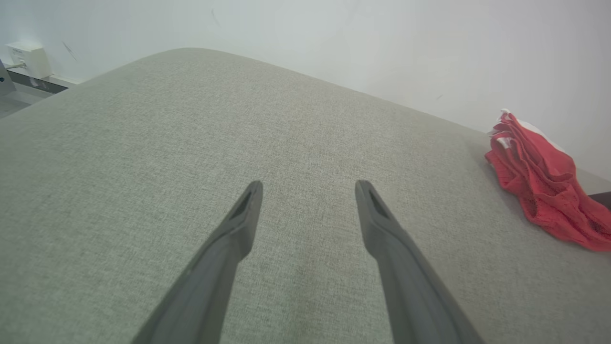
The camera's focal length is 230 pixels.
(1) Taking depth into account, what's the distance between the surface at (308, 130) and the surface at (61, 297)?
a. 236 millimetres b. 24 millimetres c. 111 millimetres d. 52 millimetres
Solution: a.
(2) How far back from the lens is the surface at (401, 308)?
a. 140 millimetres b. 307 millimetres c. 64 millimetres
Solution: c.
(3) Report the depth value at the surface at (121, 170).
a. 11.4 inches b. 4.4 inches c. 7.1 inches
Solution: c.
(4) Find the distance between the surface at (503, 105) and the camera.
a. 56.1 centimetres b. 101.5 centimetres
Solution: a.
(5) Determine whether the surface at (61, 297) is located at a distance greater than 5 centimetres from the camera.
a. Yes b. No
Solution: a.
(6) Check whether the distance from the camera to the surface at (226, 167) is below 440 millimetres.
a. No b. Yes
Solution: b.
